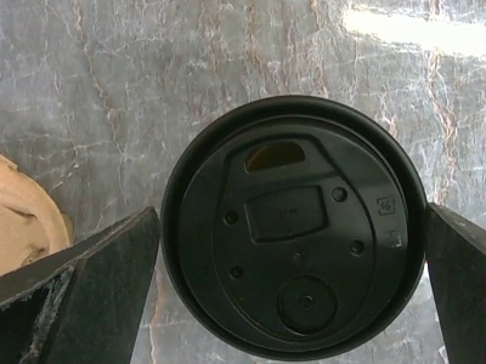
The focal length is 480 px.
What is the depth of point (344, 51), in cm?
24.4
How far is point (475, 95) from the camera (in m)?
0.243
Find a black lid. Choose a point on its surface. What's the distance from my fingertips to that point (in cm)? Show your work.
Where the fingertips would meet: pixel (289, 219), depth: about 14.9 cm
Black lid: pixel (294, 209), depth: about 14.8 cm
Ahead = object depth - fingertip depth = 14.8 - 14.9 = -0.1 cm
Right of the fingertips: about 0.2 cm
Down from the fingertips: about -0.3 cm
Total distance = sqrt(ahead^2 + right^2 + down^2) = sqrt((-0.1)^2 + 0.2^2 + (-0.3)^2) = 0.4 cm
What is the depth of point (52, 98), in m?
0.250
